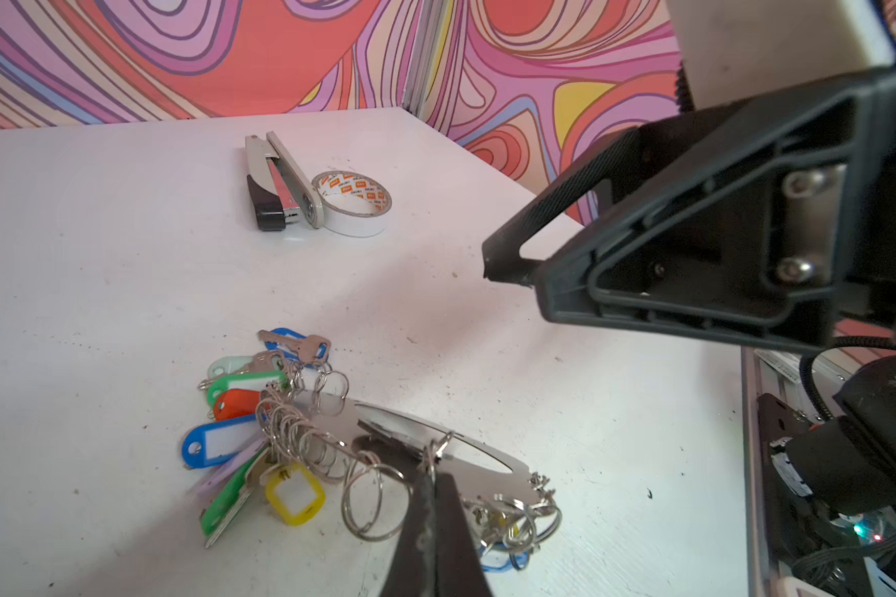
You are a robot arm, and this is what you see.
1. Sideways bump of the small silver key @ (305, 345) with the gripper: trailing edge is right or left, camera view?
Right
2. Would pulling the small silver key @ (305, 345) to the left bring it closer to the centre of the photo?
No
